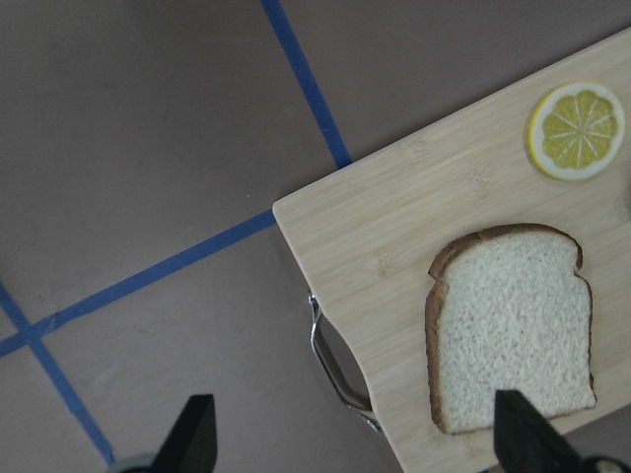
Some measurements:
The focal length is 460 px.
Question: Distance from the surface at 587,93 to the surface at 127,150 in mm? Format: JSON
Answer: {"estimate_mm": 278}

Question: Distance from the surface at 146,343 to the surface at 304,439 in mm? Format: JSON
Answer: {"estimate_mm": 131}

Question: Distance from the surface at 456,27 to the surface at 68,103 in mm? Format: JSON
Answer: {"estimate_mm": 237}

Question: How far is the surface at 127,150 from where the picture was taken in mm? Format: JSON
Answer: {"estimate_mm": 279}

